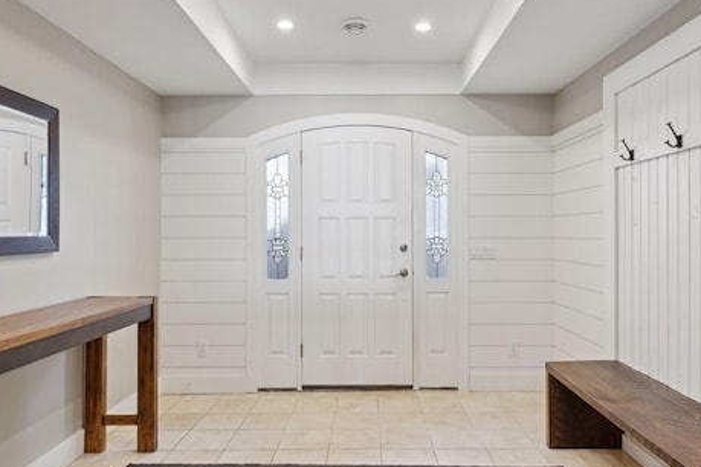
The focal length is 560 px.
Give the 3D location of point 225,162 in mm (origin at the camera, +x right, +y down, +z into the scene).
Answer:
(-1000, -567, 4438)

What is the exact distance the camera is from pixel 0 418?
2.47m

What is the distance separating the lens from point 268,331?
443 centimetres

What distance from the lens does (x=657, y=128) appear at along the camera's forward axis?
2.81 meters

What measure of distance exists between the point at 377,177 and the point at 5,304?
273 centimetres

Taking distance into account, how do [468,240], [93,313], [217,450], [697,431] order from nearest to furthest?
1. [697,431]
2. [93,313]
3. [217,450]
4. [468,240]

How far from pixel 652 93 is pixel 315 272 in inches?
104

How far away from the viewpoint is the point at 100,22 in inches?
112

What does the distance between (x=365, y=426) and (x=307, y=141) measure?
2199 millimetres

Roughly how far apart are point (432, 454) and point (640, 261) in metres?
1.56

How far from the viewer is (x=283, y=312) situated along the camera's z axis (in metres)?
4.44

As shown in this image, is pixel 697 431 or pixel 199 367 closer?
pixel 697 431

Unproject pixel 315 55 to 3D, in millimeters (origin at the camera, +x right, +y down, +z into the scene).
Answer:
(-265, -1341, 4183)

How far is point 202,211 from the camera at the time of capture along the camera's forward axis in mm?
4445

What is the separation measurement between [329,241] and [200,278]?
1.06 metres

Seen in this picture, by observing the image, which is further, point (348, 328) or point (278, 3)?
point (348, 328)

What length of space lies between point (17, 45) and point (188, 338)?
2528 mm

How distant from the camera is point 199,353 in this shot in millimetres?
4426

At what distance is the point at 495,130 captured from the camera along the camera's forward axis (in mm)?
4439

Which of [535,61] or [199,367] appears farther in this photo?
[199,367]

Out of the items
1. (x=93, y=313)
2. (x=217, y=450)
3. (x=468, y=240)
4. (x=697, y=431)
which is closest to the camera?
(x=697, y=431)

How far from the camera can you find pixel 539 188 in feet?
14.5

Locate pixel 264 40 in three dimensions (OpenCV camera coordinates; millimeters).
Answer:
(-593, -1338, 3845)
